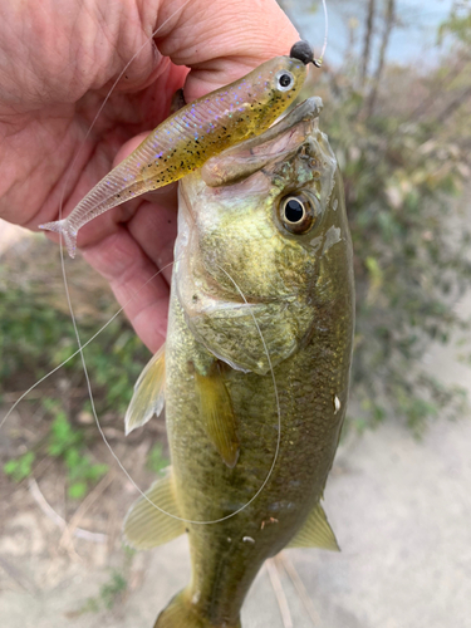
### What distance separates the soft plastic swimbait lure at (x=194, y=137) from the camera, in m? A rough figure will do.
0.12m.

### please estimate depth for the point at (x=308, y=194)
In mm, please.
Close to 122mm.

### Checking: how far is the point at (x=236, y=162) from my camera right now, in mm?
Close to 119mm.

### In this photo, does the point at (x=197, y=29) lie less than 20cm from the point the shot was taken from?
yes

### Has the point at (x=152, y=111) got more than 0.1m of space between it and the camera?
yes

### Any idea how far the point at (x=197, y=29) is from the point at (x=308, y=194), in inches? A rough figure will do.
About 2in, straight-line.

